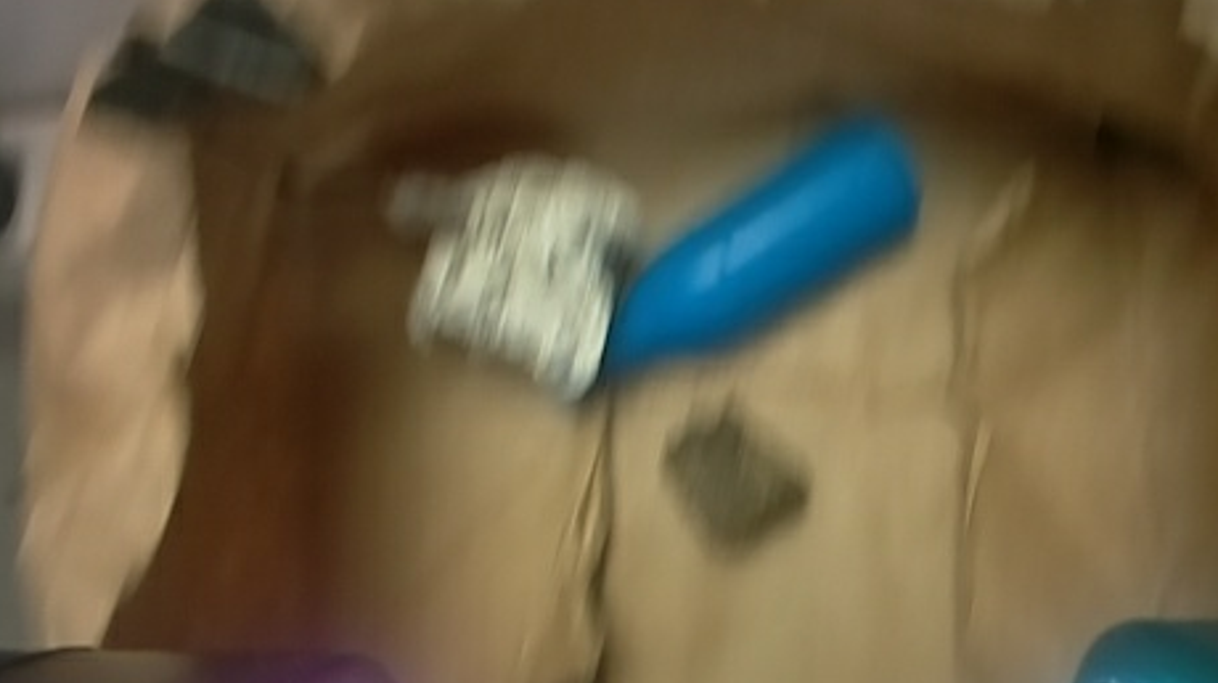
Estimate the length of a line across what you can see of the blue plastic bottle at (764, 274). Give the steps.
True span ~ 3.2 cm
Endpoints: (723, 210), (787, 310)
Span in the image = sqrt((787 - 723)**2 + (310 - 210)**2) = 119 px
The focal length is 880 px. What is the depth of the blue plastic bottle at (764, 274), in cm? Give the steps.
Depth = focal length * true span / span in the image = 880 * 3.2 / 119 = 23.7 cm
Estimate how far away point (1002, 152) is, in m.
0.254
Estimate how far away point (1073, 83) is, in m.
0.196
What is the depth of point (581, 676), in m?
0.234
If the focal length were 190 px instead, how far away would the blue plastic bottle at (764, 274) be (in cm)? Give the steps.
Depth = focal length * true span / span in the image = 190 * 3.2 / 119 = 5.1 cm
